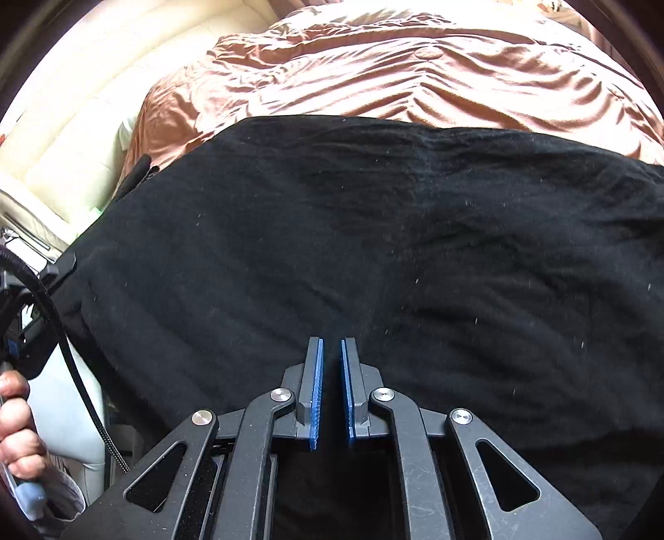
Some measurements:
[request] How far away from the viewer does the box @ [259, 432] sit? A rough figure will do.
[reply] not found
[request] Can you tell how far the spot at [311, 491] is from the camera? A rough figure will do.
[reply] 4 inches
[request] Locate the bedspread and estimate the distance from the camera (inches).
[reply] [415, 79], 12 inches
